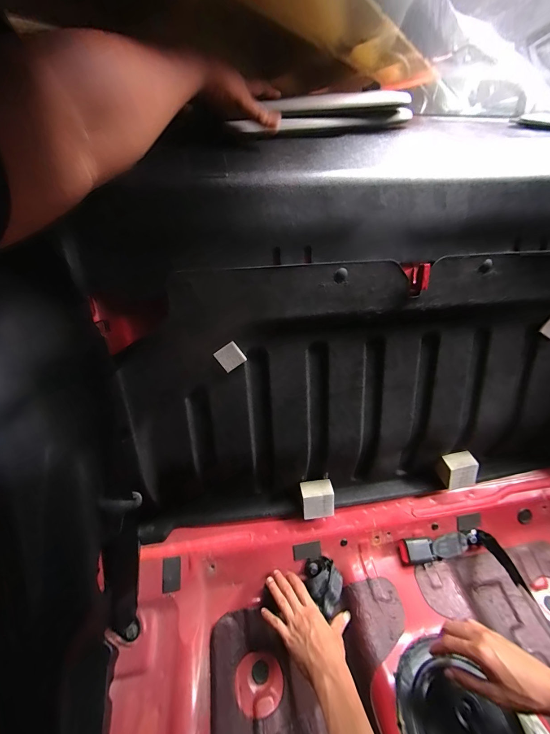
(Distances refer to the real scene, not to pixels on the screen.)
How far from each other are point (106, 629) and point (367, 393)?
0.678m

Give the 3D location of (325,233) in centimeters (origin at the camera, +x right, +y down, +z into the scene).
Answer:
(7.7, -20.5, 46.5)

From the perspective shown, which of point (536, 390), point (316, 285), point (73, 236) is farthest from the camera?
point (536, 390)

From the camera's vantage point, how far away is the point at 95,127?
25.7 centimetres

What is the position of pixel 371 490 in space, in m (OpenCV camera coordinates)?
(0.222, 0.284, 0.708)

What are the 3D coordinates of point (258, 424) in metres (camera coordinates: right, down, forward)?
(-0.033, 0.111, 0.592)

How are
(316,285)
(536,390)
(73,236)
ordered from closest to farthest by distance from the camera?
(73,236) < (316,285) < (536,390)

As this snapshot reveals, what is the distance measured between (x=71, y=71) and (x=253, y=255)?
0.264 metres

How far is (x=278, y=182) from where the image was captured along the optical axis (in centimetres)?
43.4

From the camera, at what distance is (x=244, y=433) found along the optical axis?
1.875 feet

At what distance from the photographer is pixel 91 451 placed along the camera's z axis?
509mm

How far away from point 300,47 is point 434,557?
109.6 cm

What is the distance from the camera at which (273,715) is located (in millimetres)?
551

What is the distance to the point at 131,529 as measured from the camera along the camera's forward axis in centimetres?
58.7

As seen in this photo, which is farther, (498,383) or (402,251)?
(498,383)

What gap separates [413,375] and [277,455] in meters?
0.314

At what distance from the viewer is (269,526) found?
2.211 feet

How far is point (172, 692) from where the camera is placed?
1.859 ft

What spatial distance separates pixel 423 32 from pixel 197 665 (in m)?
1.269

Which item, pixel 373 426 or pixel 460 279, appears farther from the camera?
pixel 373 426

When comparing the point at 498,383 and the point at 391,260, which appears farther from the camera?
the point at 498,383

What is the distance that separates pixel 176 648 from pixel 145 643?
62 mm

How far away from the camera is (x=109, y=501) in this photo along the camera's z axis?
529 mm
